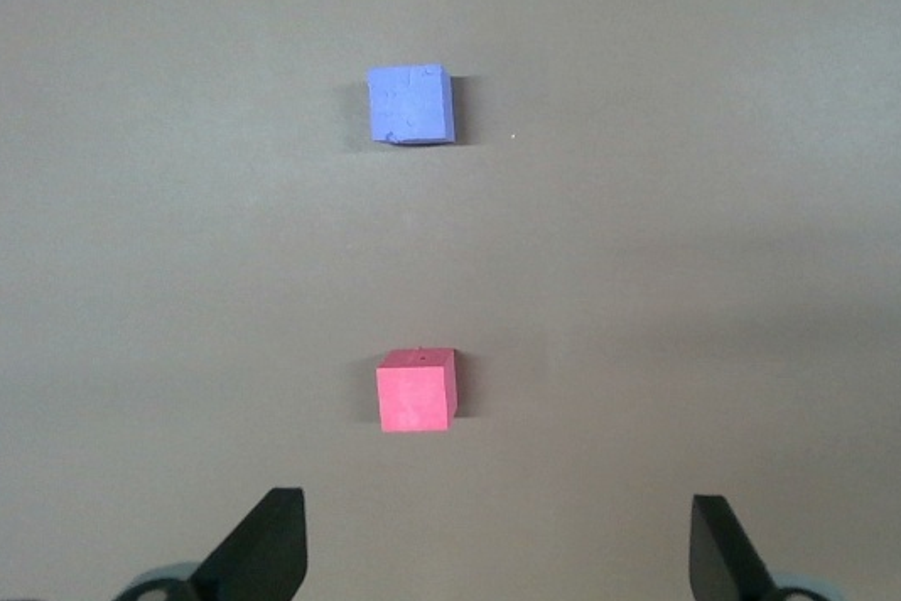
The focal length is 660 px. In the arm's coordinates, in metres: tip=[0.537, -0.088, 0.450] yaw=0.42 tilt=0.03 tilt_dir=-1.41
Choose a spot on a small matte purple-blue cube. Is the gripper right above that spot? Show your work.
Small matte purple-blue cube: pixel (409, 95)
Spot straight below the gripper: (534, 291)
Offset right in the picture ≈ -0.097 m
Offset up in the picture ≈ 0.172 m
Picture right, in the arm's axes = (cos(yaw), sin(yaw)) = (cos(0.42), sin(0.42)) = (0.913, 0.408)
Picture up, in the arm's axes = (-sin(yaw), cos(yaw)) = (-0.408, 0.913)
Move = offset right · picture right + offset up · picture up = -0.097 · (0.913, 0.408) + 0.172 · (-0.408, 0.913) = (-0.159, 0.117) m
Target = tip + move = (0.537, -0.088) + (-0.159, 0.117) = (0.378, 0.029) m
Length of the move = √((-0.159)² + 0.117²) = 0.197 m
Lined up (within 0.02 m)? 0.197 ≥ 0.02, so no
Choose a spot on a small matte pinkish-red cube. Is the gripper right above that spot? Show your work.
Small matte pinkish-red cube: pixel (417, 379)
Spot straight below the gripper: (534, 291)
Offset right in the picture ≈ -0.102 m
Offset up in the picture ≈ -0.067 m
Picture right, in the arm's axes = (cos(yaw), sin(yaw)) = (cos(0.42), sin(0.42)) = (0.913, 0.408)
Picture up, in the arm's axes = (-sin(yaw), cos(yaw)) = (-0.408, 0.913)
Move = offset right · picture right + offset up · picture up = -0.102 · (0.913, 0.408) + (-0.067) · (-0.408, 0.913) = (-0.066, -0.103) m
Target = tip + move = (0.537, -0.088) + (-0.066, -0.103) = (0.471, -0.191) m
Length of the move = √((-0.066)² + (-0.103)²) = 0.122 m
Lined up (within 0.02 m)? 0.122 ≥ 0.02, so no
